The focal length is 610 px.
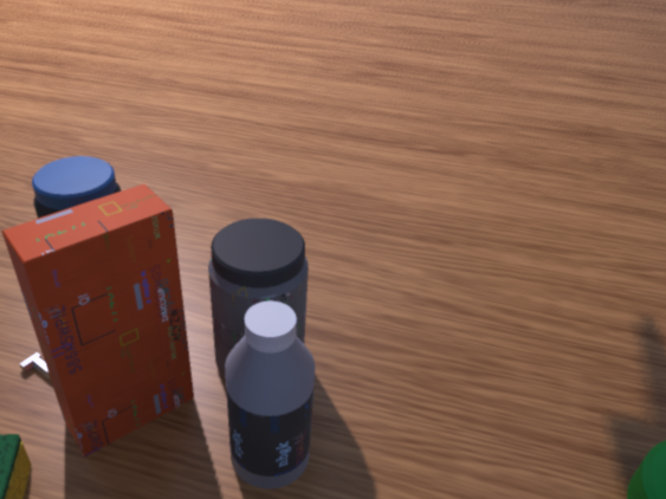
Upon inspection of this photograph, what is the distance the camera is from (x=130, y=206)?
1.182 feet

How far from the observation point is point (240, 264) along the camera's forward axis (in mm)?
410

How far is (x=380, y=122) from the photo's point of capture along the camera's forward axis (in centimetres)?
87.3

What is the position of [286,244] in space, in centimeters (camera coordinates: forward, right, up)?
(43.1, -3.3, 0.4)

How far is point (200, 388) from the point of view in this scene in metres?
0.475

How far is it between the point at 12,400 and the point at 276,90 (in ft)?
2.060

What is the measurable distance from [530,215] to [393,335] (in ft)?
0.860

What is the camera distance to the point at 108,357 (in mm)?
386

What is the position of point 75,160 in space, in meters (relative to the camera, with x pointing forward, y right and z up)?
(0.496, -0.214, 0.074)

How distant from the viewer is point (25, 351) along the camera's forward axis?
0.491 meters

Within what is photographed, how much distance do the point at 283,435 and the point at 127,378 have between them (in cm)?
11.6

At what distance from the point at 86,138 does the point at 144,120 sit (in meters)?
0.088

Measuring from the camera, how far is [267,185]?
28.44 inches

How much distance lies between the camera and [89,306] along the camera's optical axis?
356 mm
